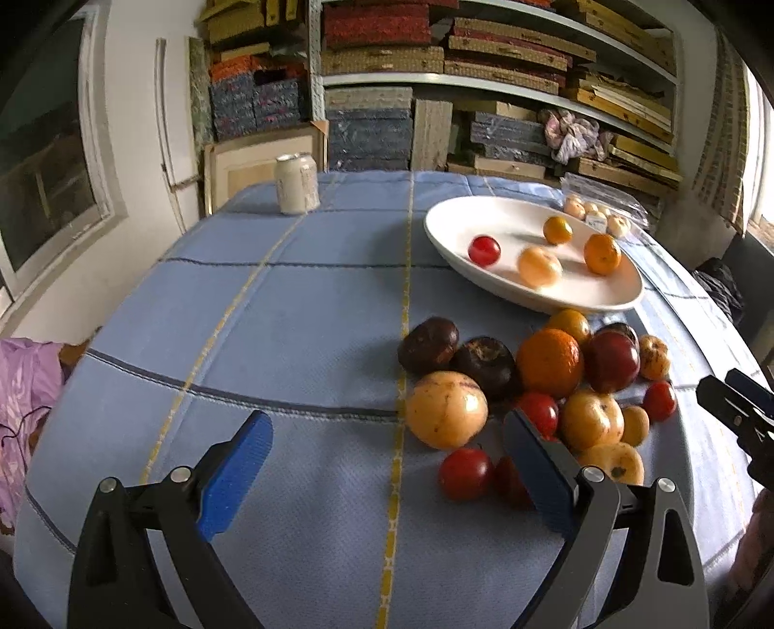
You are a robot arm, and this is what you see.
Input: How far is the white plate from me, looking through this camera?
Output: about 34 cm
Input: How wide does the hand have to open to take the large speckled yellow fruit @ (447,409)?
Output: about 4 cm
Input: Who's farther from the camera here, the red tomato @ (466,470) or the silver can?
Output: the silver can
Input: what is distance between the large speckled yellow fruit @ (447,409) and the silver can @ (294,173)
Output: about 38 cm
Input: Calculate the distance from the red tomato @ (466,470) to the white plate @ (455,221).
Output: about 30 cm
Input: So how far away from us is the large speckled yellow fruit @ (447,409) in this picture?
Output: about 14 cm
